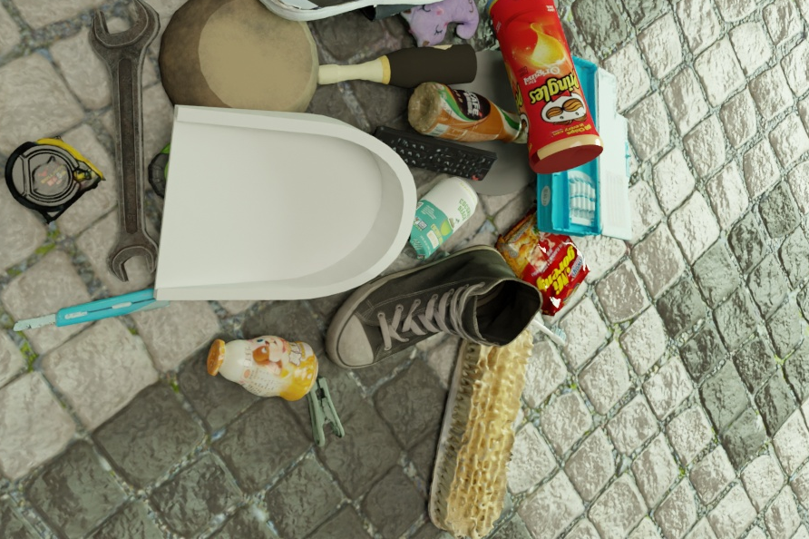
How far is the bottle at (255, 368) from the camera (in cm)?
86.1
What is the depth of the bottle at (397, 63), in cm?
93.9
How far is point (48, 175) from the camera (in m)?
0.748
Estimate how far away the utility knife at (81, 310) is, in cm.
80.3
